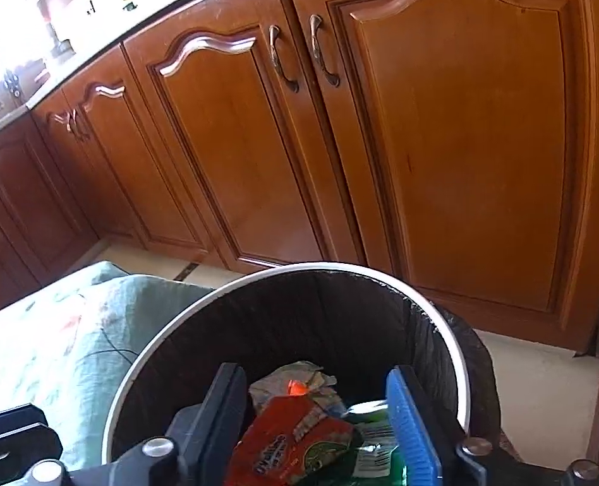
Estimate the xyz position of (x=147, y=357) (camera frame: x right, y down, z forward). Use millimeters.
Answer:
(-103, 75, 240)

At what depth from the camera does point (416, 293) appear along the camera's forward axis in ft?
0.68

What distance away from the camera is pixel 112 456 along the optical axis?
7.12 inches

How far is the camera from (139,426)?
0.21 metres

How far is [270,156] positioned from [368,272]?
548mm

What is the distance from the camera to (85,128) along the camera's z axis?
1.10 metres

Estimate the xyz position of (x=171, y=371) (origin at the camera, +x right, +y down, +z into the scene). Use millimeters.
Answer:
(-89, 88, 249)

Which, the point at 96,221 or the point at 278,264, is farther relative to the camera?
the point at 96,221

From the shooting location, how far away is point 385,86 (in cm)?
52.3

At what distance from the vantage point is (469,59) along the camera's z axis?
1.405ft

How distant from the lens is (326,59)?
54.0 centimetres

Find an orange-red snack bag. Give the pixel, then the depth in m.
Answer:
(285, 456), 0.189 m

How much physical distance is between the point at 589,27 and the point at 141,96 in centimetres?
89.5

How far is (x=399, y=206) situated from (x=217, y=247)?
590mm

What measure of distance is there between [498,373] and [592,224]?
354mm

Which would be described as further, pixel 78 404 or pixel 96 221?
pixel 96 221

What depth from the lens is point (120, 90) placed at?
2.864 feet

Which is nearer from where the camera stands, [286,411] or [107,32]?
[286,411]
